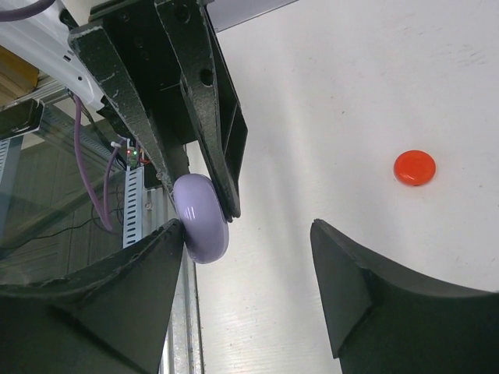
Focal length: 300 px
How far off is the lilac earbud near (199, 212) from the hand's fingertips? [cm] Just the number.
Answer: 2.4
